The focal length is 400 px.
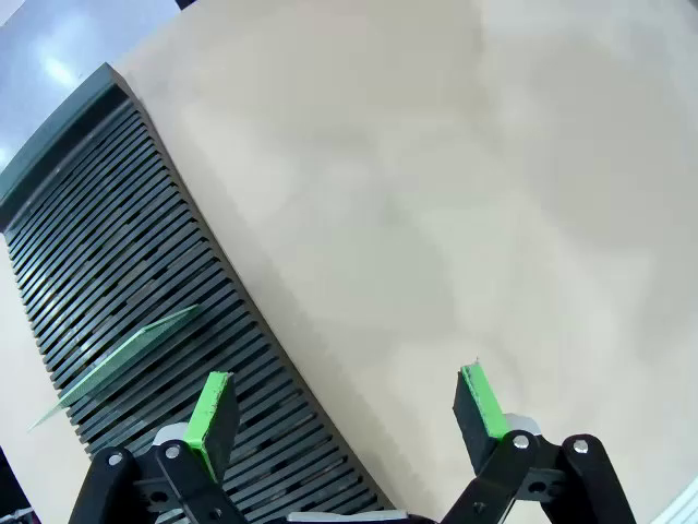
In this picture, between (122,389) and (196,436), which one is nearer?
(196,436)

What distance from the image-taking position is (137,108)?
0.856 feet

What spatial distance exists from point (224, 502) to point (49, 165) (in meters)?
0.309

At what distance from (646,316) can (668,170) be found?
0.117 metres

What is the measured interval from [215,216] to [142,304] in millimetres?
76

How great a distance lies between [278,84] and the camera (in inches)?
10.41

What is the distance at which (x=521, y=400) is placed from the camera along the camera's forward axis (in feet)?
0.730

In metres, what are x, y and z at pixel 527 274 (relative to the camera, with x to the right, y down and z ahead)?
(0.112, 0.004, 0.232)

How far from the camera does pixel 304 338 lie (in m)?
0.240

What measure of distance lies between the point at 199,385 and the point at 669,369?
322 millimetres

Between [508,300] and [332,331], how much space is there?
11.1cm

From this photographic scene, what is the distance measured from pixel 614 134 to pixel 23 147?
472 millimetres

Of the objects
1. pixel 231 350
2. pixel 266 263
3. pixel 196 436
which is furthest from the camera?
pixel 266 263

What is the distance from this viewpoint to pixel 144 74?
11.05 inches

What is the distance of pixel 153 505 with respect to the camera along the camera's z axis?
0.085 meters

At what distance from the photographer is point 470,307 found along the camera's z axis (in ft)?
0.764

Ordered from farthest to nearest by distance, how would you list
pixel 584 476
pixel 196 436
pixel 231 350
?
pixel 231 350 > pixel 196 436 > pixel 584 476

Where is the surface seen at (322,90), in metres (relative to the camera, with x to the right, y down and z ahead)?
(-0.019, -0.126, 0.260)

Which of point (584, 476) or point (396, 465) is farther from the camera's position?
point (396, 465)

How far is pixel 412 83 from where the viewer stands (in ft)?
0.835

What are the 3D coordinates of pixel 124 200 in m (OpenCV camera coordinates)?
(-0.157, -0.048, 0.245)

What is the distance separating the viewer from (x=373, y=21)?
264 millimetres

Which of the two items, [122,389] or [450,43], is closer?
[122,389]
